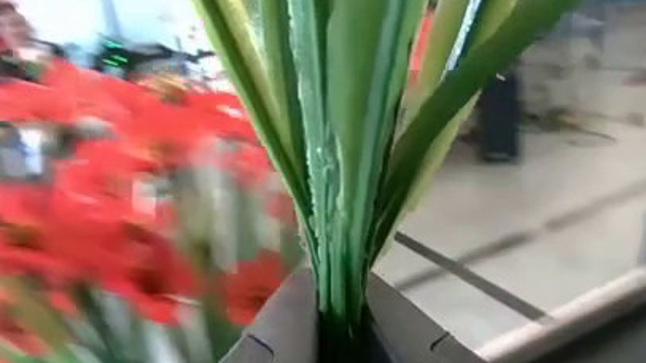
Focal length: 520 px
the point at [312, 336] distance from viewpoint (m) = 0.07
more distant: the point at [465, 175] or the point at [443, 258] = point at [465, 175]
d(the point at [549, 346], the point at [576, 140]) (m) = 3.54
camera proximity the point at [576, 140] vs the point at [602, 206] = point at [602, 206]
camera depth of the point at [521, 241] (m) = 2.49
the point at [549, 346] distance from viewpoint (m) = 0.47
